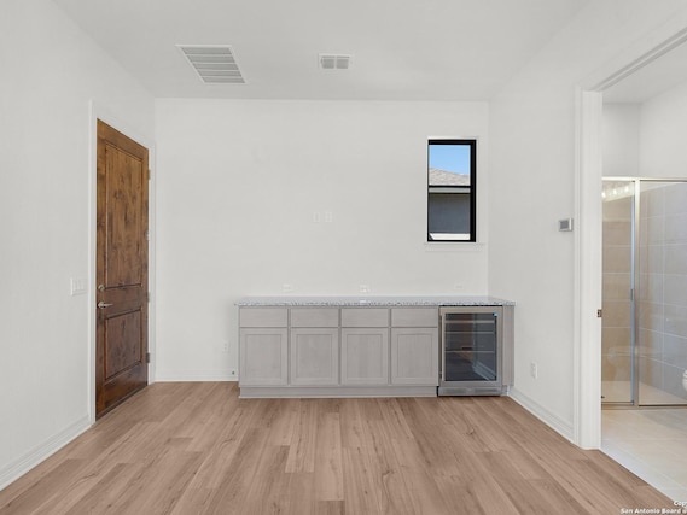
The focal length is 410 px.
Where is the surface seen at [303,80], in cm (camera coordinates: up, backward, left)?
(164, -380, 37)

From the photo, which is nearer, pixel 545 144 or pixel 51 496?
pixel 51 496

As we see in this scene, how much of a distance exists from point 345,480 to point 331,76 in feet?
10.6

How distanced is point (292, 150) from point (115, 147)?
1.63 m

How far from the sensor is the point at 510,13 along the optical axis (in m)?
2.83

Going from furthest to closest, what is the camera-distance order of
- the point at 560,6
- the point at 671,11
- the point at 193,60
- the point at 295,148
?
the point at 295,148 > the point at 193,60 > the point at 560,6 > the point at 671,11

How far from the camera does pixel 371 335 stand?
12.4 ft

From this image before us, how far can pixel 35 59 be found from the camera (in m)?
2.51

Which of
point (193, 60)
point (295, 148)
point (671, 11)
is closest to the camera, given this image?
point (671, 11)

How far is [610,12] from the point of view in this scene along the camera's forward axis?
253 cm

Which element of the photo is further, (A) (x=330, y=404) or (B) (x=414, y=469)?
(A) (x=330, y=404)

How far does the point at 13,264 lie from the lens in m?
2.34

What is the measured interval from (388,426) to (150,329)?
2527mm

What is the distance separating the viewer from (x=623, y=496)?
86.2 inches

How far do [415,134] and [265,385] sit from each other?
2918 millimetres

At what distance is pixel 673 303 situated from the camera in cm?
365

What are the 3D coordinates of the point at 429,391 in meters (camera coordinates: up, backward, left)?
(-1.24, -3.83, -0.79)

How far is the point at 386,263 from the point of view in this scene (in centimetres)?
433

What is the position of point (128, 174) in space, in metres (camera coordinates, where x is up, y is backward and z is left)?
(0.74, -3.66, 1.92)

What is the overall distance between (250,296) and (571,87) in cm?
329

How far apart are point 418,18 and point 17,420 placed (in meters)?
3.58

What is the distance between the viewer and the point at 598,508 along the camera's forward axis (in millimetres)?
2082
